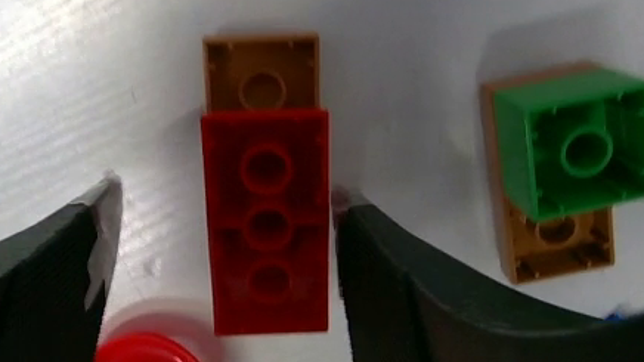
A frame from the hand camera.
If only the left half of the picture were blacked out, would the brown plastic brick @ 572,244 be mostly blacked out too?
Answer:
no
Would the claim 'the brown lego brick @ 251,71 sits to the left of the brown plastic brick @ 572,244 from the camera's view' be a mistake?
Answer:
no
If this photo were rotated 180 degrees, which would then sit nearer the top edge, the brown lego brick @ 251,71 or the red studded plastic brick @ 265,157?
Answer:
the red studded plastic brick
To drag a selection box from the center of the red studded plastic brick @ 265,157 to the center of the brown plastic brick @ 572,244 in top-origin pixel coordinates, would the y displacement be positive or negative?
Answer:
positive
